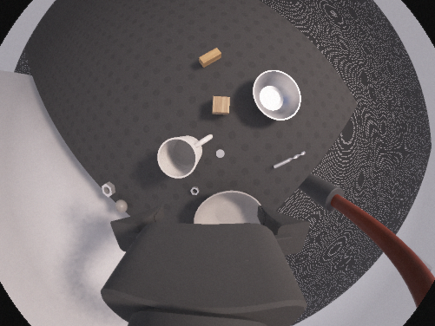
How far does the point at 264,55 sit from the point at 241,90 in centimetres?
12.5

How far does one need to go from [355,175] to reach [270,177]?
148.3cm

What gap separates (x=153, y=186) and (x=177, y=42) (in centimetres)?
40.3

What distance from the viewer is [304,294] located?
1.53 meters

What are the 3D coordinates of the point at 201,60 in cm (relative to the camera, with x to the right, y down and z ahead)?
(-3.9, -24.1, 30.6)

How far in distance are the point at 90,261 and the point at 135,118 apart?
498mm

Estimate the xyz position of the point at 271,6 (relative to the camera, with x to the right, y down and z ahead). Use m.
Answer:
(0.485, -1.410, 0.798)

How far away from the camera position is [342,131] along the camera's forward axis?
104.1cm

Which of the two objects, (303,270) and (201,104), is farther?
(303,270)

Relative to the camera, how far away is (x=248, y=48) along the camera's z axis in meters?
0.32

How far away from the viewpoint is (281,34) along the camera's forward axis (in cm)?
31.0

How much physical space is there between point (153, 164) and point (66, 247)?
44.0cm

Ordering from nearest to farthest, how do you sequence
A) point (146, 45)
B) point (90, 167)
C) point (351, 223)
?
point (146, 45) < point (90, 167) < point (351, 223)

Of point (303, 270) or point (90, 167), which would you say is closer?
point (90, 167)

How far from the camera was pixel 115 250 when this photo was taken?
0.43 meters

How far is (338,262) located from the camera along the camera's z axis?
4.606 feet

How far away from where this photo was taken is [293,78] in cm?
34.0

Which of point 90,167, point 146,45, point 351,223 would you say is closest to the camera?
point 146,45

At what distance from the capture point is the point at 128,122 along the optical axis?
356 mm

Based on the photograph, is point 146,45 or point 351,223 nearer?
point 146,45

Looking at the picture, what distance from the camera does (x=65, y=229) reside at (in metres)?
0.31

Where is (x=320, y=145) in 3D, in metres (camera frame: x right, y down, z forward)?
(0.299, -0.052, 0.378)

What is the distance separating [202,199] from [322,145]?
1.250 feet
